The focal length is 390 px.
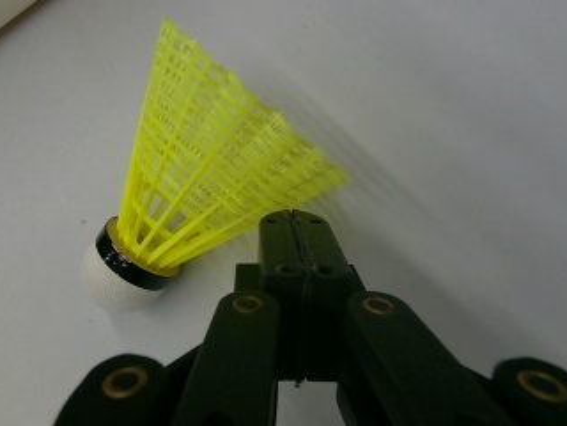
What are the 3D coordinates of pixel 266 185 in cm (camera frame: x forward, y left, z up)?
(10.5, 0.5, 0.7)

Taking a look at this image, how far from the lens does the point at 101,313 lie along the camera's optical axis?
0.130 meters

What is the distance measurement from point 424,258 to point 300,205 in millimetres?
42

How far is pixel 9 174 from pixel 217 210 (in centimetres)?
11.9

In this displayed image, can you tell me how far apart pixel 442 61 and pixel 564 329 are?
9.3 cm

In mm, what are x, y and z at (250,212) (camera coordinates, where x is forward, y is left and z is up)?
(106, 9, 0)

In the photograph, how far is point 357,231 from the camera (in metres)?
0.126

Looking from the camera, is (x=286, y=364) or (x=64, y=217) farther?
(x=64, y=217)

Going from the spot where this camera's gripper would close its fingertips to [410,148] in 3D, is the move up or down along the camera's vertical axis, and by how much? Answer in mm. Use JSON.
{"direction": "up", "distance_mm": 28}

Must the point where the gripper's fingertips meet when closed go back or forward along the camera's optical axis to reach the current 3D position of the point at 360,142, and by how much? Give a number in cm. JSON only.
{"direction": "forward", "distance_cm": 2.4}

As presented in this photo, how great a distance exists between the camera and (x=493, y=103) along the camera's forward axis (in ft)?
0.437

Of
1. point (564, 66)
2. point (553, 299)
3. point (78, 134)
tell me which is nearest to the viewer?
point (553, 299)

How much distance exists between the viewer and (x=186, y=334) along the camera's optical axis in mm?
123

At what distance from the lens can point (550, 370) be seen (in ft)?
0.195

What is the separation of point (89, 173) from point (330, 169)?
3.86 inches

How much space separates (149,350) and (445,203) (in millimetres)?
106

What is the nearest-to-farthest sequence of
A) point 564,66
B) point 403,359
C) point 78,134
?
point 403,359 → point 564,66 → point 78,134

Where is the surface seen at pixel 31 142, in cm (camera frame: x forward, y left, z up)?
(16.3, 11.3, 3.1)

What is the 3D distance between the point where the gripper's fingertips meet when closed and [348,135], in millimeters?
48

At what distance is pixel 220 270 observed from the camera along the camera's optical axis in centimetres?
12.8

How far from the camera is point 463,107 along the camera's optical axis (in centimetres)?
13.4

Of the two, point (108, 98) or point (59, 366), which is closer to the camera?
point (59, 366)

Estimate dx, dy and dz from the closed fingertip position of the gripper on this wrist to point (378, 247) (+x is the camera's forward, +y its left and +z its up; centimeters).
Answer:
(1.1, -3.0, -0.4)

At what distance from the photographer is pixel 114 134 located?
15.6 centimetres

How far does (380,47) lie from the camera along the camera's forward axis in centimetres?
14.8

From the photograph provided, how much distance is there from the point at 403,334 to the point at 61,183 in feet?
0.479

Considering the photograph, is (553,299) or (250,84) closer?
(553,299)
